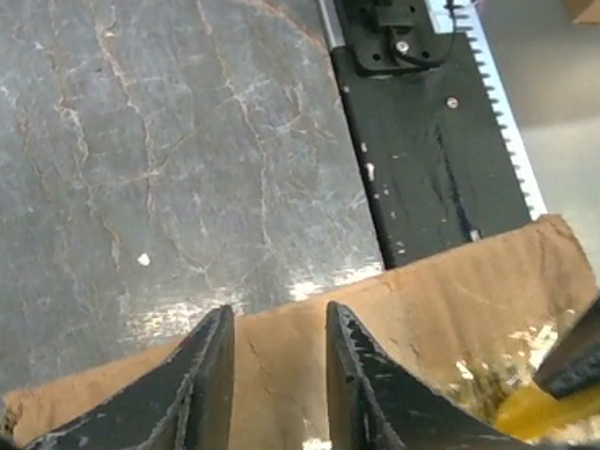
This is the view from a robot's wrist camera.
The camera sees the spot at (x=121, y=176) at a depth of 39.2 centimetres.
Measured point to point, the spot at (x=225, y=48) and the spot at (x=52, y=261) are 18.8 centimetres apart.
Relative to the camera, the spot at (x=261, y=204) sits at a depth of 41.0 centimetres.
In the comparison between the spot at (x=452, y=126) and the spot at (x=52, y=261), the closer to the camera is the spot at (x=52, y=261).
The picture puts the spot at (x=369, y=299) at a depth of 17.0 centimetres.
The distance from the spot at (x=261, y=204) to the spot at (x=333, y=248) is 5.4 centimetres.
